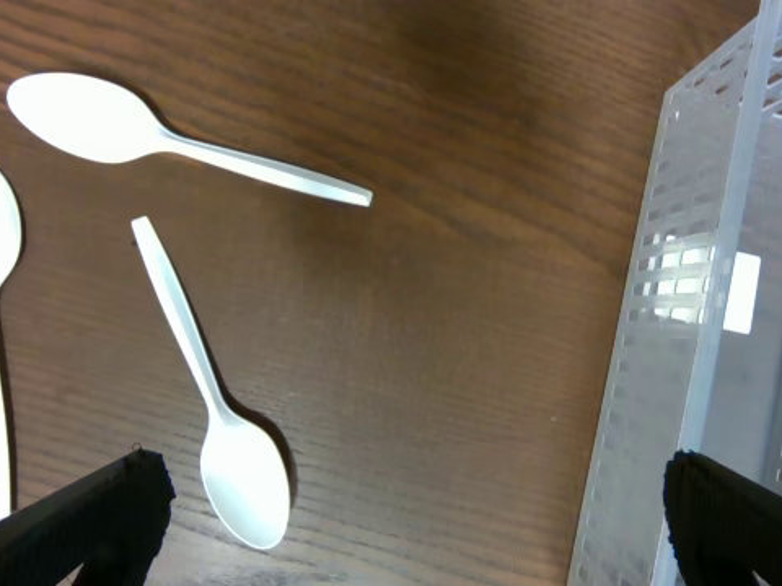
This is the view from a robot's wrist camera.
Is the gap between the fingertips and the white basket seen at <771, 380> smaller than 0.1 m? nope
